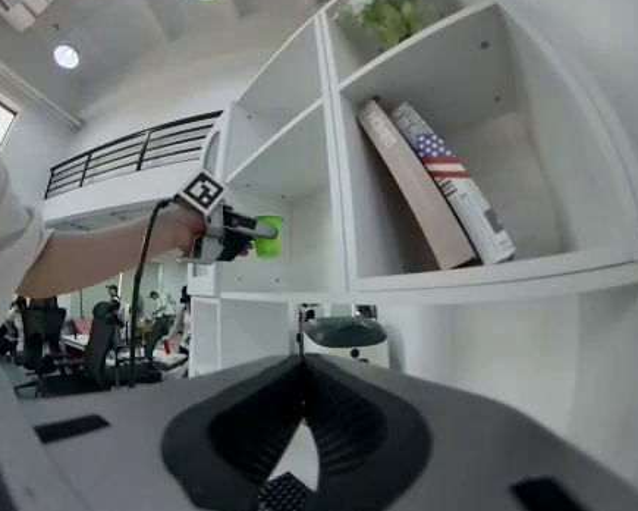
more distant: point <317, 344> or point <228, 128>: point <317, 344>
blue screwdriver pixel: not in view
